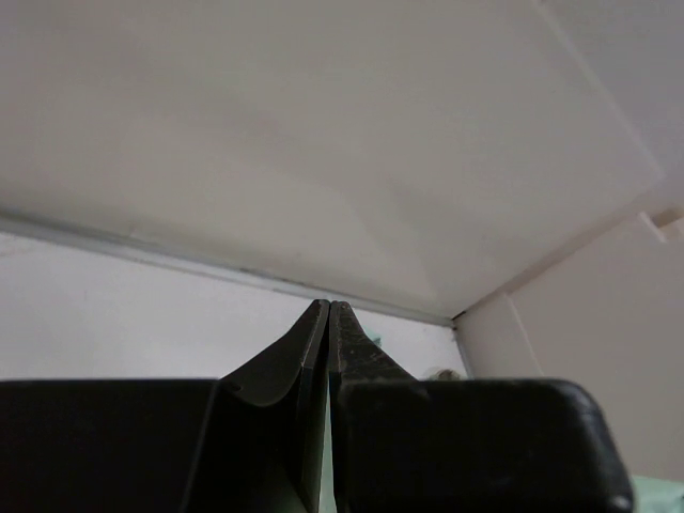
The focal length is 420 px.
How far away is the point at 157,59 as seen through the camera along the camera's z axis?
416mm

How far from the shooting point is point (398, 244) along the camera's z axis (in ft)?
2.554

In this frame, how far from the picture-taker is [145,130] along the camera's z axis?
480 mm

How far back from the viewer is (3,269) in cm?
48.9

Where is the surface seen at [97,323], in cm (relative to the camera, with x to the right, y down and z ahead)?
(-31.2, 7.7, 52.3)

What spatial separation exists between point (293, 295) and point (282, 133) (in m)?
0.335

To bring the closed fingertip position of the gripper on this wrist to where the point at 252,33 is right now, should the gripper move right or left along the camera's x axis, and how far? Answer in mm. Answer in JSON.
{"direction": "left", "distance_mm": 86}

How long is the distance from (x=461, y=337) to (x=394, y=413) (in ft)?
3.683

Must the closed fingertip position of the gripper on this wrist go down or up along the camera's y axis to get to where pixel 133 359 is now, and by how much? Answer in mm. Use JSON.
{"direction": "down", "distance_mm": 107}

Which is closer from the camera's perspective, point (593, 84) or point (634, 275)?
point (593, 84)

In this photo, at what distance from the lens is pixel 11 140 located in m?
0.456

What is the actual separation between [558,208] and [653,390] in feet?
1.237

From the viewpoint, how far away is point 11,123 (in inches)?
17.36

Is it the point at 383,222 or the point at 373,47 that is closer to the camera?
the point at 373,47

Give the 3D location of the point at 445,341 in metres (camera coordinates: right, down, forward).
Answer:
(0.243, 0.191, 1.014)

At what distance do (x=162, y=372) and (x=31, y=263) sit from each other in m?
0.210

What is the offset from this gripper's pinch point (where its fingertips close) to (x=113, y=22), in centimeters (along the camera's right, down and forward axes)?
(-20.8, -23.7, 23.2)

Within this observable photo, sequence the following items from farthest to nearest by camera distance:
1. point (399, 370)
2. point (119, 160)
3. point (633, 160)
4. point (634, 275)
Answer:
point (634, 275), point (633, 160), point (119, 160), point (399, 370)

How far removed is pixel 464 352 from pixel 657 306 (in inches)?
16.36

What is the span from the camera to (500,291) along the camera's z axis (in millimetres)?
1036

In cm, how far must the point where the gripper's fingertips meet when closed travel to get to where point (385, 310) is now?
78.9

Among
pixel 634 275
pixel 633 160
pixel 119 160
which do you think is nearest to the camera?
pixel 119 160

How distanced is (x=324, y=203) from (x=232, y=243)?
16.5cm

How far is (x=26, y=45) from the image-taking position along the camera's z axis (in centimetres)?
38.3

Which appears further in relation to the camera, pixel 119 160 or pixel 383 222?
pixel 383 222

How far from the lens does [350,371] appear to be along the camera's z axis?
82 mm

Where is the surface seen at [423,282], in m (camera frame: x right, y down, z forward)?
(0.173, 0.044, 0.923)
